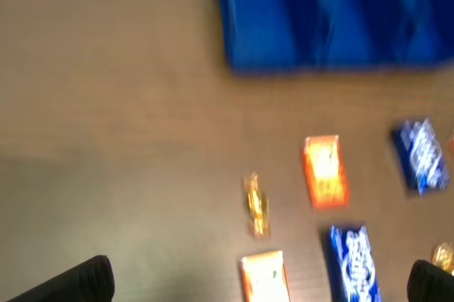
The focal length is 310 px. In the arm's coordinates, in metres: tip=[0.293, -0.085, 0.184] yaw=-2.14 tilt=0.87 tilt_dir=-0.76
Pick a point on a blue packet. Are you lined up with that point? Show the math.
Blue packet: at (351, 268)
Going straight down, the gripper lands at: (210, 282)
Gap right in the image ≈ 0.127 m
Gap up in the image ≈ 0.016 m
Image right, in the arm's axes = (cos(yaw), sin(yaw)) = (cos(-2.14), sin(-2.14)) = (-0.539, -0.842)
Image up, in the arm's axes = (-sin(yaw), cos(yaw)) = (0.842, -0.539)
Move = gap right * image right + gap up * image up = 0.127 * (-0.539, -0.842) + 0.016 * (0.842, -0.539) = (-0.055, -0.116) m
Target = tip + move = (0.293, -0.085) + (-0.055, -0.116) = (0.238, -0.201) m
Distance to move = sqrt((-0.055)^2 + (-0.116)^2) = 0.128 m
Lined up (within 0.02 m)? 0.128 >= 0.02, so no
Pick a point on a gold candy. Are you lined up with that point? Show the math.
Gold candy: at (257, 199)
Going straight down, the gripper lands at: (210, 282)
Gap right in the image ≈ 0.039 m
Gap up in the image ≈ 0.078 m
Image right, in the arm's axes = (cos(yaw), sin(yaw)) = (cos(-2.14), sin(-2.14)) = (-0.539, -0.842)
Image up, in the arm's axes = (-sin(yaw), cos(yaw)) = (0.842, -0.539)
Move = gap right * image right + gap up * image up = 0.039 * (-0.539, -0.842) + 0.078 * (0.842, -0.539) = (0.045, -0.075) m
Target = tip + move = (0.293, -0.085) + (0.045, -0.075) = (0.338, -0.160) m
Distance to move = sqrt(0.045^2 + (-0.075)^2) = 0.087 m
Lined up (within 0.02 m)? 0.087 >= 0.02, so no
